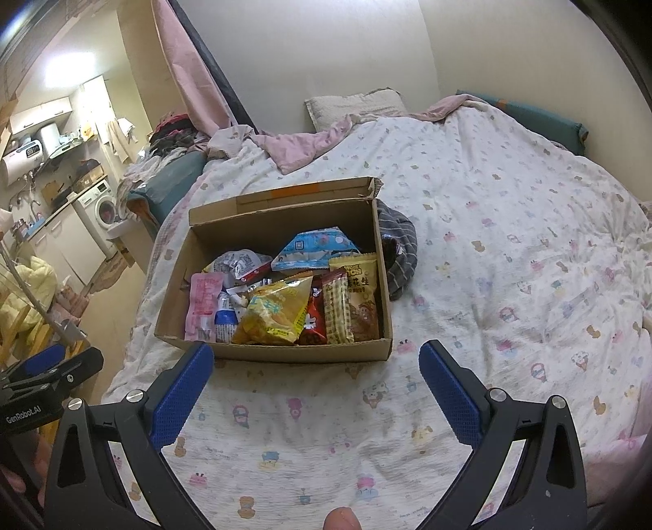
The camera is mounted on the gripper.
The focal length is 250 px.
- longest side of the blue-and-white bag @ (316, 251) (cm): 9.9
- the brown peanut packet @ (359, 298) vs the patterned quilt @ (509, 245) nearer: brown peanut packet
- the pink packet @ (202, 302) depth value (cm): 32.3
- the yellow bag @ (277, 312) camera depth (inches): 10.0
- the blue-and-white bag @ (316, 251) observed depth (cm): 31.0
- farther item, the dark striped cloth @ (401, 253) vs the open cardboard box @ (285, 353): dark striped cloth
